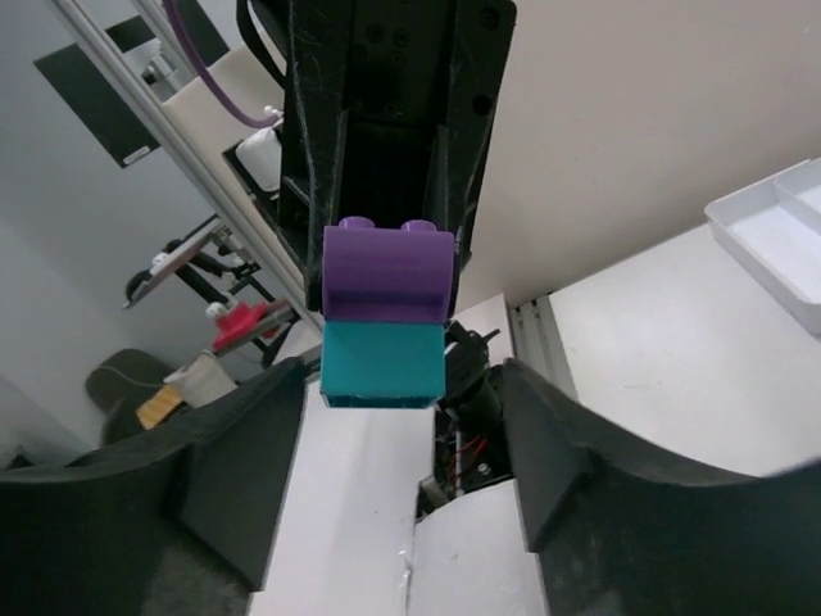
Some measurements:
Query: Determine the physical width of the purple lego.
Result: Approx. 3.1 centimeters
